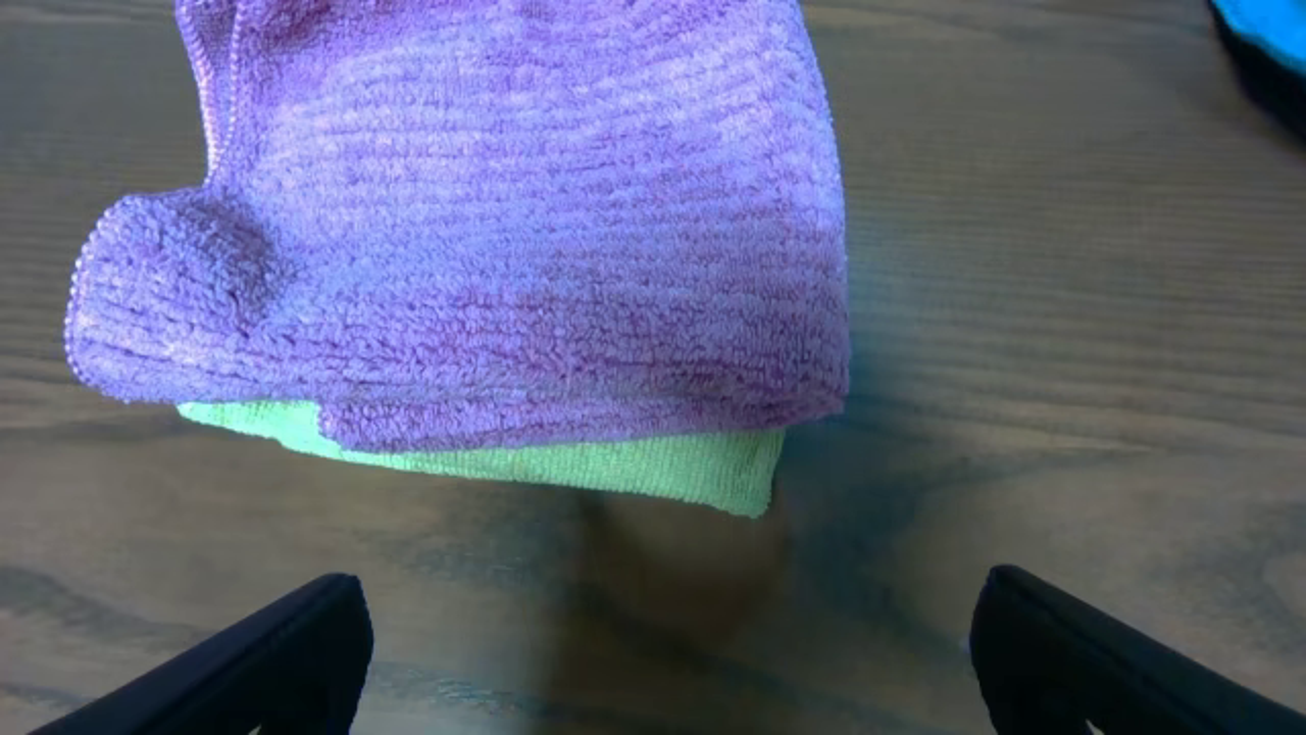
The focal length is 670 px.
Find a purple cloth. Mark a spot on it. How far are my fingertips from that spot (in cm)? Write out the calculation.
Where the fingertips would meet: at (650, 604), depth ≈ 9.5 cm
Purple cloth: at (496, 252), depth ≈ 14.7 cm
Forward = object depth − fingertip depth = 14.7 − 9.5 = 5.2 cm
Right of the fingertips ≈ -3.5 cm
Down from the fingertips ≈ -6.0 cm
Distance = √(forward² + right² + down²) = √(5.2² + (-3.5)² + (-6.0)²) = 8.7 cm
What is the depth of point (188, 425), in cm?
20.9
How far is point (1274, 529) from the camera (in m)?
0.187
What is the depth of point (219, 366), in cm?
12.2
